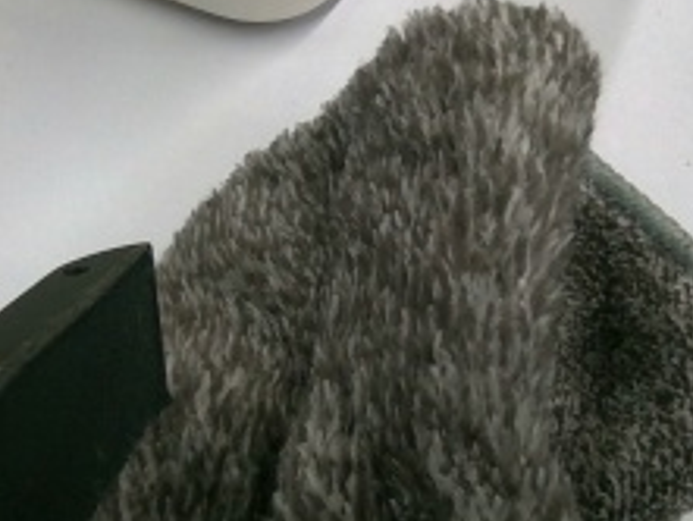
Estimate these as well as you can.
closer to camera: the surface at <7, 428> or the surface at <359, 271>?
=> The surface at <7, 428>.
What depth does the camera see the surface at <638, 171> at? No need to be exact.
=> 20 centimeters.
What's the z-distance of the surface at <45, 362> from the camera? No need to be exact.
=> 7 centimeters.
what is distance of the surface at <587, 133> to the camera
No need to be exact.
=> 11 centimeters.
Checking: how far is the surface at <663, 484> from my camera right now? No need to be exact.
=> 12 centimeters.
